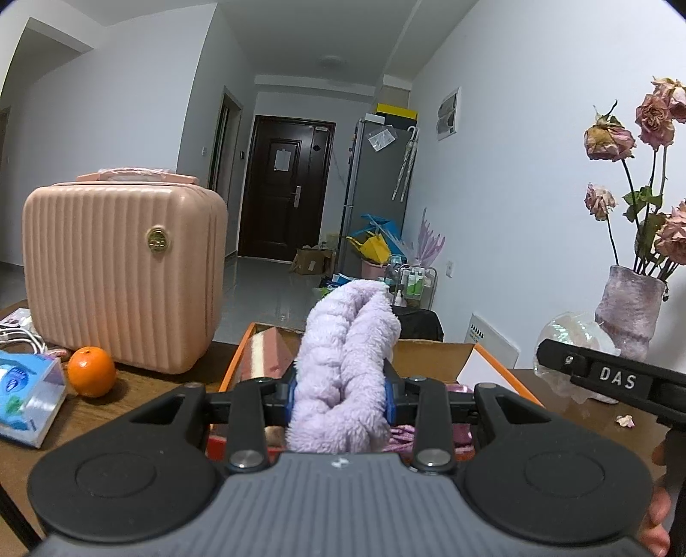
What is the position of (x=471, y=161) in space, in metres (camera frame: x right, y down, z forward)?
(0.733, -0.705, 1.605)

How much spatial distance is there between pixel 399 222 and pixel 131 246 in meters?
2.834

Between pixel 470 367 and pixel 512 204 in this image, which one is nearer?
pixel 470 367

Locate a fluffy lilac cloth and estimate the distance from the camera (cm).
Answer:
[347, 356], 12.6 cm

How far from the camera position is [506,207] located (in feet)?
4.089

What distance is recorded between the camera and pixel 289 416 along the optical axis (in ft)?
0.327

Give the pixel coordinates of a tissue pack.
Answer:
(26, 396)

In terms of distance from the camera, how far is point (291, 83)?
379.7 centimetres

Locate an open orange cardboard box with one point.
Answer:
(234, 369)

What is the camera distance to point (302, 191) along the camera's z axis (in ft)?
14.912

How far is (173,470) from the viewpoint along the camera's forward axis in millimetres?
50

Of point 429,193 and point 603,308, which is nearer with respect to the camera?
point 603,308

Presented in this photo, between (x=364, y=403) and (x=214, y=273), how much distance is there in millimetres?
353

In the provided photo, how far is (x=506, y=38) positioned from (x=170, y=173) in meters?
1.739

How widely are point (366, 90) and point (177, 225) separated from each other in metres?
4.500

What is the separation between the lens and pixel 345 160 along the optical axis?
4.464 meters

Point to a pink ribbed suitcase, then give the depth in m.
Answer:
[124, 274], 0.311 m

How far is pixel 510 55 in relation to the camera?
1107 mm

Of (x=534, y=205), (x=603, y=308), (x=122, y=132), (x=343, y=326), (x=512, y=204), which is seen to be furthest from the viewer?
(x=122, y=132)

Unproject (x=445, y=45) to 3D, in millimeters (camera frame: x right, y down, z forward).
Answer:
(867, -2012, 2007)

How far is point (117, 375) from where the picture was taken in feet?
1.097
